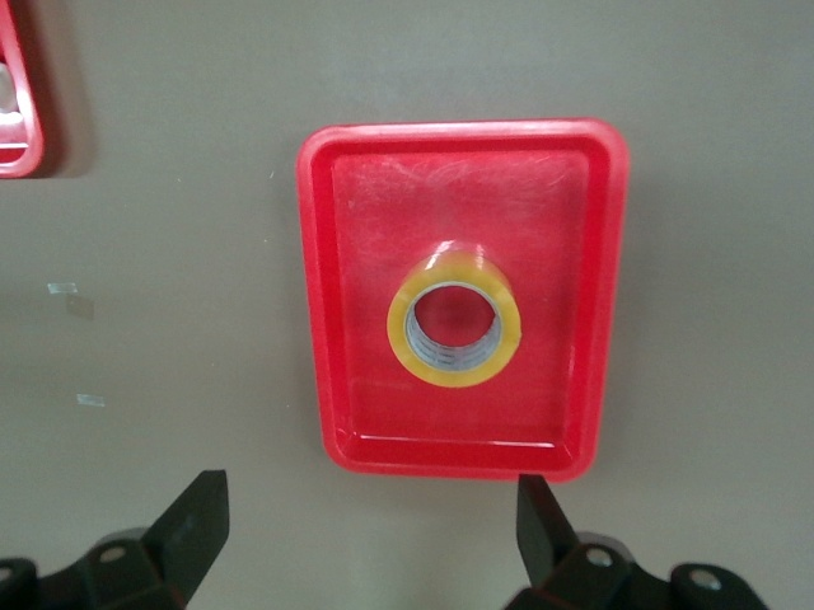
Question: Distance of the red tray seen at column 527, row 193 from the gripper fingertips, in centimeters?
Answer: roughly 31.8 cm

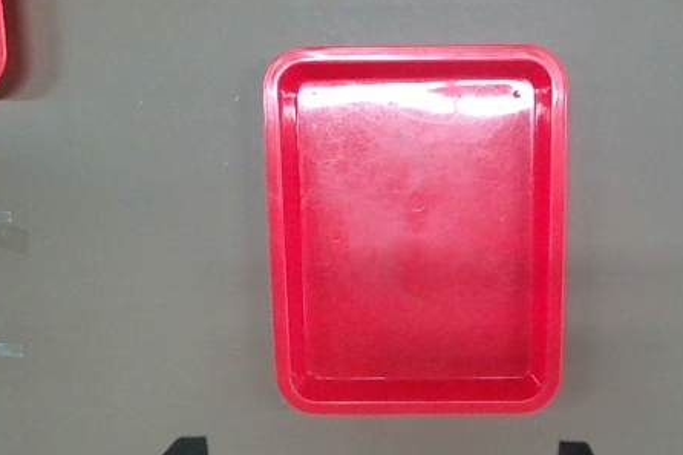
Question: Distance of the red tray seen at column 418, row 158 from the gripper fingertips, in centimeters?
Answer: roughly 40.7 cm

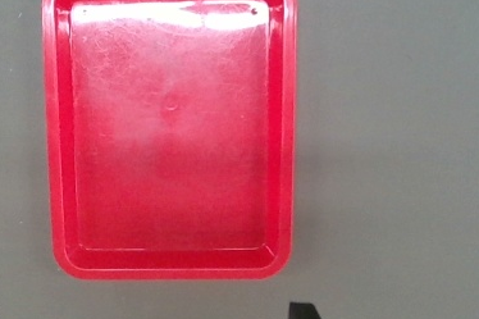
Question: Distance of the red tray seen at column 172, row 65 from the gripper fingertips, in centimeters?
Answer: roughly 40.6 cm

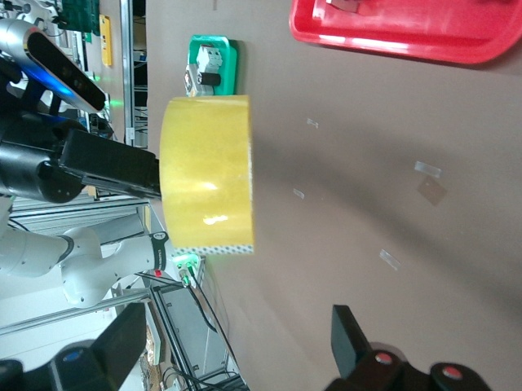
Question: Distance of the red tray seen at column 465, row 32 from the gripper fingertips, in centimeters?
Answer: roughly 34.0 cm

